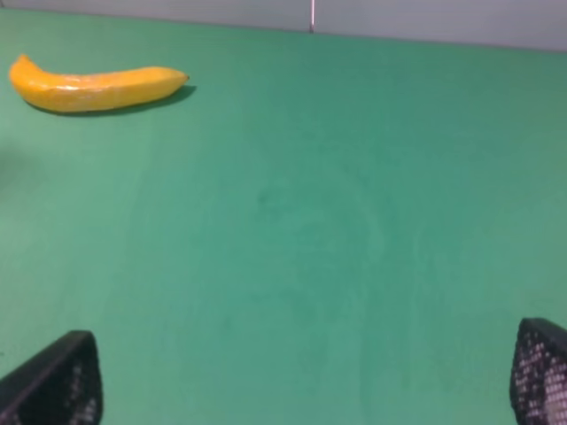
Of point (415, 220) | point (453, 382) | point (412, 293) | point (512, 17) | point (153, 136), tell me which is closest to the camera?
point (453, 382)

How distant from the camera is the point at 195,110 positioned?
1.877 ft

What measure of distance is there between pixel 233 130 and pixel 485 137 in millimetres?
255

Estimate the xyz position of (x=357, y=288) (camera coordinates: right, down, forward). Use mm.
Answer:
(57, 59, 427)

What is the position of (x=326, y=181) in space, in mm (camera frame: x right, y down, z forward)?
(39, -30, 506)

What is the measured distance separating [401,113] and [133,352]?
0.360m

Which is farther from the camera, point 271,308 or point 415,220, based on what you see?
point 415,220

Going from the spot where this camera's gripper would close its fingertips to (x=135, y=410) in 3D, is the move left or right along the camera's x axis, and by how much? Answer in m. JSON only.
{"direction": "left", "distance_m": 0.102}

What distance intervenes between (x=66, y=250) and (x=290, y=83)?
30.0 centimetres

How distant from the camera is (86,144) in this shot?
535 millimetres

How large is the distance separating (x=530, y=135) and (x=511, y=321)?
229 mm

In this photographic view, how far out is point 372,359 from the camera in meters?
0.387

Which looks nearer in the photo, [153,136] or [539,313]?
[539,313]

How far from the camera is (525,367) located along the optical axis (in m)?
0.125

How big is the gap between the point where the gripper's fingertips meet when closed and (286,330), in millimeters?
287

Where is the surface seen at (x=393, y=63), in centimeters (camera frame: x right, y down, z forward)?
(12.7, -17.5, 63.4)

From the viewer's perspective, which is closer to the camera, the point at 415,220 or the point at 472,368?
the point at 472,368

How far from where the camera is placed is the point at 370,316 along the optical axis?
41.0cm

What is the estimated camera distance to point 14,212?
47.7 centimetres

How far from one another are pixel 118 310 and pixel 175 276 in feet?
0.163

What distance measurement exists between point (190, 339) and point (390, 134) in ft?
0.959

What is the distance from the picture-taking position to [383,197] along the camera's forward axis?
0.493 metres

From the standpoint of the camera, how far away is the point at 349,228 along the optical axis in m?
0.468

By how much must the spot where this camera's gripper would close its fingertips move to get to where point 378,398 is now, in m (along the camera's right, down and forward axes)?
(0.061, 0.096, 0.249)

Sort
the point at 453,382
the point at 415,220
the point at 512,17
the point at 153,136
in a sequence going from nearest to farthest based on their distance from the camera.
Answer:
the point at 453,382 < the point at 415,220 < the point at 153,136 < the point at 512,17

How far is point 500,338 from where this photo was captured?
40.0 cm

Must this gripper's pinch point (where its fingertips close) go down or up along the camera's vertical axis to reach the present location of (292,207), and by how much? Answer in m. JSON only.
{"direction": "up", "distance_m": 0.035}
